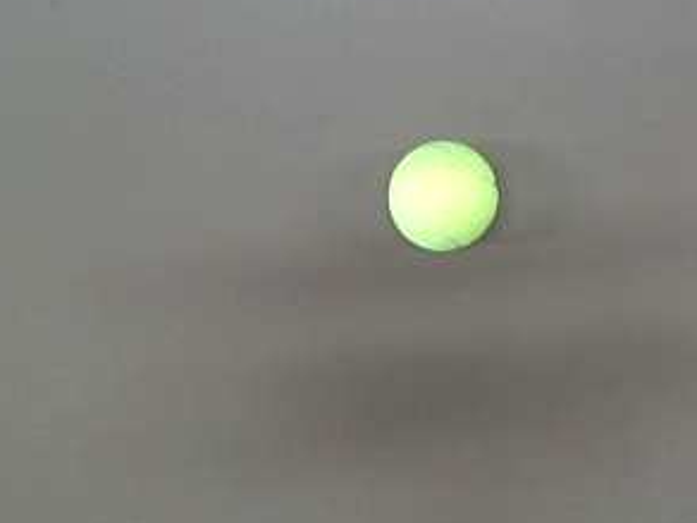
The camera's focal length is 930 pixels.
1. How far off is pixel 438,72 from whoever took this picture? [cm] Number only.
56.8
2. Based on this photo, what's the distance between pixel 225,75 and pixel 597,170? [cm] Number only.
24.1
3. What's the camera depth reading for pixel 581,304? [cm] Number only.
59.2
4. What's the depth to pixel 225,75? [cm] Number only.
58.8
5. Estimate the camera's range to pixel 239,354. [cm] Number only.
63.4
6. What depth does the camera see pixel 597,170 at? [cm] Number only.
56.9
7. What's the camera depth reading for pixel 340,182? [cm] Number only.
59.5
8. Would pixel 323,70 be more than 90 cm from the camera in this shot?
no
